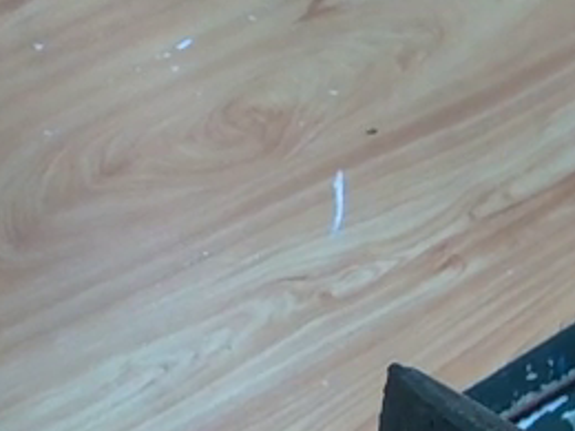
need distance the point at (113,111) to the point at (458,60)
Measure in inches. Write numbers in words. Seven inches.
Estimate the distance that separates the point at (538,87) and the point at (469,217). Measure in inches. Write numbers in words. Three inches.
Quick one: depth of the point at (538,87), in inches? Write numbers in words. Twenty-one inches.
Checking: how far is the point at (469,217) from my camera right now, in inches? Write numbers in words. Twenty inches.
